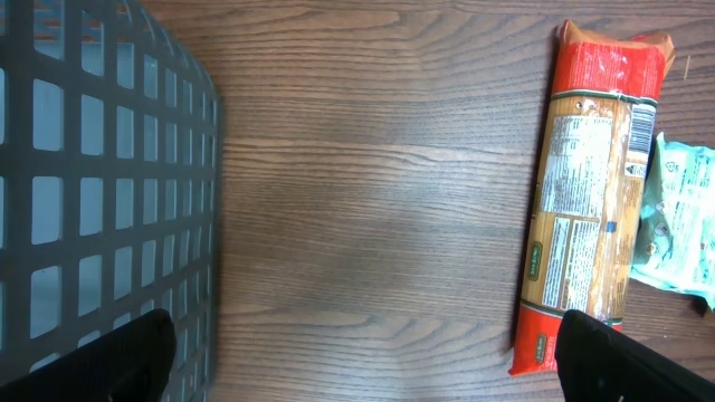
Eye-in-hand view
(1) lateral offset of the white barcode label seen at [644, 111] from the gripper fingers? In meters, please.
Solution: 0.229m to the right.
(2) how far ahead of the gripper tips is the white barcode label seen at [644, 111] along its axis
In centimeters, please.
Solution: Approximately 22.1cm.
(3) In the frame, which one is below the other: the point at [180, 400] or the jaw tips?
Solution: The point at [180, 400].
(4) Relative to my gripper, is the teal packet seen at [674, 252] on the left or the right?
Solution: Right.
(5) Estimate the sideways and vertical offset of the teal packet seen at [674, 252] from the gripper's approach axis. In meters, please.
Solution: 0.256m to the right; 0.093m down.
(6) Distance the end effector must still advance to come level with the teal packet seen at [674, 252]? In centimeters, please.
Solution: Approximately 17.4cm.
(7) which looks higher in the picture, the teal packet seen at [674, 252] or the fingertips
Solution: The teal packet seen at [674, 252].
